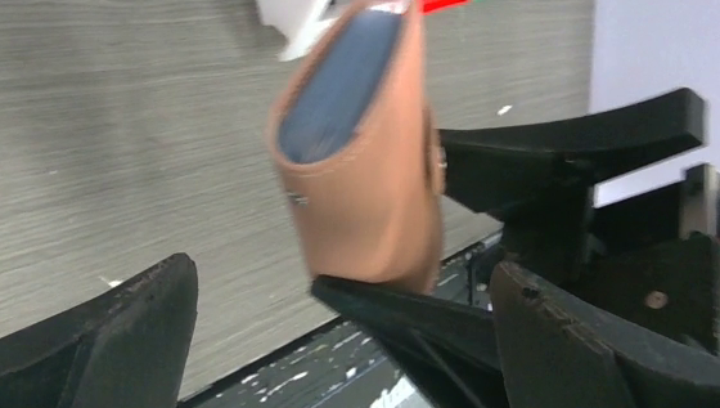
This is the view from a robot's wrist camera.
**Question:** What distance separates pixel (481, 367) from the camera (centimeters)?
**Answer:** Approx. 18.9 cm.

**Question:** Report the depth value at pixel (424, 215). Use centimeters.
**Answer:** Approx. 18.8 cm.

**Question:** Pixel (511, 146) — depth (centimeters)?
**Answer:** Approx. 21.1 cm.

**Question:** How far do you reckon pixel (333, 245) is from pixel (493, 252) (centimeters)?
**Answer:** Approx. 56.1 cm.

**Question:** Which one is less deep in the scene, pixel (458, 324) or pixel (493, 252)?
**Answer:** Pixel (458, 324).

**Question:** Guess how far pixel (347, 191) is from the lens. Use centimeters.
**Answer:** Approx. 14.8 cm.

**Question:** Along the viewing direction, how far away is pixel (333, 245) (centimeters)?
**Answer:** Approx. 17.1 cm.

**Question:** How far is it from pixel (424, 215) over to pixel (481, 367) (centimeters)?
**Answer:** Approx. 5.5 cm.

